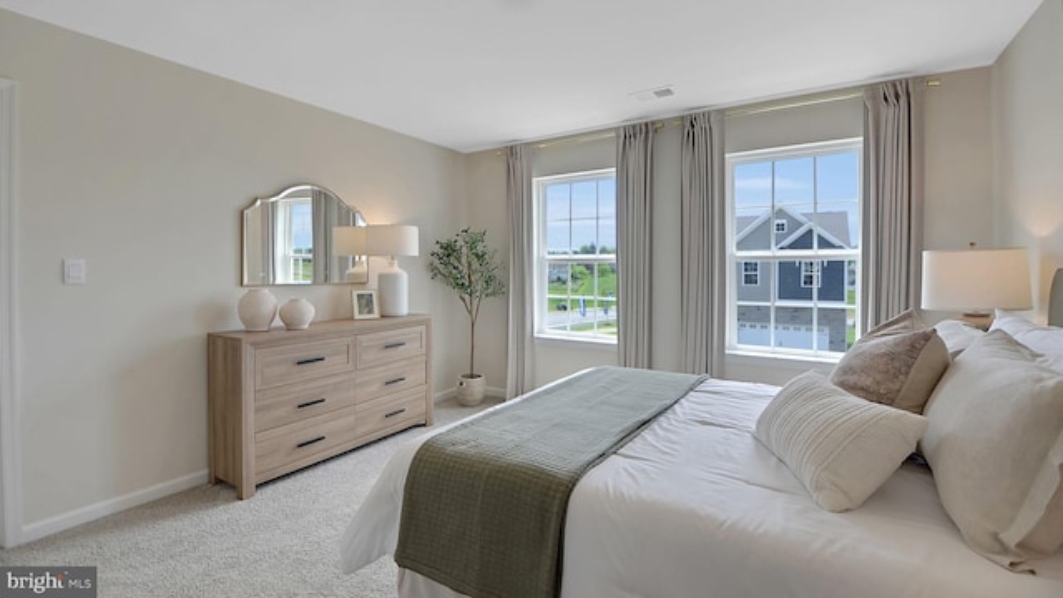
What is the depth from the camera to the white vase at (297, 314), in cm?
308.8
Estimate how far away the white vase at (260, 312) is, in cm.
297.1
